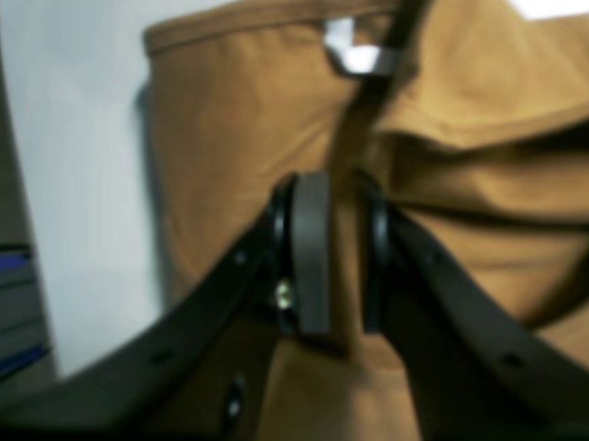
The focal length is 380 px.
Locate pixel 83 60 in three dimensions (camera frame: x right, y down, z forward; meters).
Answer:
(-0.095, -0.073, 0.186)

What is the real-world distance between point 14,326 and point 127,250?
20.2cm

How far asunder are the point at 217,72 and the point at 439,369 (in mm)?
115

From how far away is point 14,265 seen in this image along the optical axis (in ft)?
1.102

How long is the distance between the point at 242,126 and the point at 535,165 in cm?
10.4

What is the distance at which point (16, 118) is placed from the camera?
0.189 m

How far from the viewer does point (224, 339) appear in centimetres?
6.7

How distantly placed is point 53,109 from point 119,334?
4.29 inches

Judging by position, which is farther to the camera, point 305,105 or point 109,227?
point 109,227

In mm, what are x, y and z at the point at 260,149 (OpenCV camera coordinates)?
(-12, -25, 137)

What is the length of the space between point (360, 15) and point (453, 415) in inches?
4.79

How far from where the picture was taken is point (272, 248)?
0.297 ft

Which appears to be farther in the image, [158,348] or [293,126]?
[293,126]

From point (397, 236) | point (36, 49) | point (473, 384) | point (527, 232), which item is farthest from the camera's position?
point (36, 49)

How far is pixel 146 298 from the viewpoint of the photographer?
0.188 m

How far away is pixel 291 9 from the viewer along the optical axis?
126mm

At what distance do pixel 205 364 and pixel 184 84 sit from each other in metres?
0.107

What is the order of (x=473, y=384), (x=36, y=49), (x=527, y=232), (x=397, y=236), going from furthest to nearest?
(x=36, y=49), (x=527, y=232), (x=397, y=236), (x=473, y=384)

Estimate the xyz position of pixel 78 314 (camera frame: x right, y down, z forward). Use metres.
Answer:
(-0.102, 0.045, 0.191)

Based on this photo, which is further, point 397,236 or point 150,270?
point 150,270

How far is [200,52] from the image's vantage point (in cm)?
13.3

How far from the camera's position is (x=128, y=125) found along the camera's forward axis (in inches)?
7.36

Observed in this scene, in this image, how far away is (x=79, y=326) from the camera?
0.191 metres
